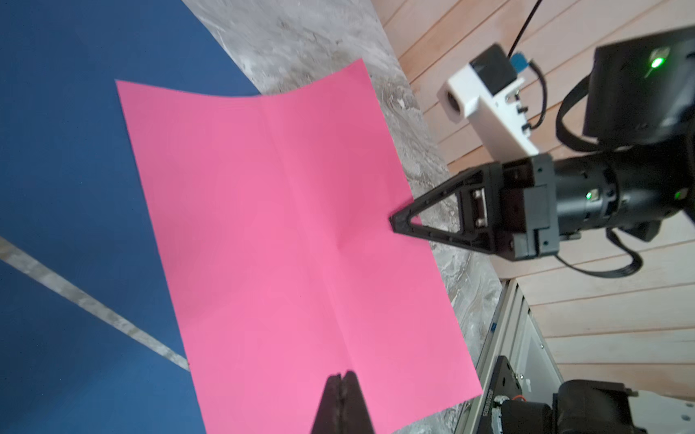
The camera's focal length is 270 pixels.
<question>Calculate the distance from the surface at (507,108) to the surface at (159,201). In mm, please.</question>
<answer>251 mm</answer>
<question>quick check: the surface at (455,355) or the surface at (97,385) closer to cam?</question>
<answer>the surface at (97,385)</answer>
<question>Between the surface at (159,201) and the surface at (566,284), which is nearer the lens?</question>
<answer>the surface at (159,201)</answer>
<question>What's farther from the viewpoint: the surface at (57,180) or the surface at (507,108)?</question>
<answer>the surface at (507,108)</answer>
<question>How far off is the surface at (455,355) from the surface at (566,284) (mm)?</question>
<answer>487 mm</answer>
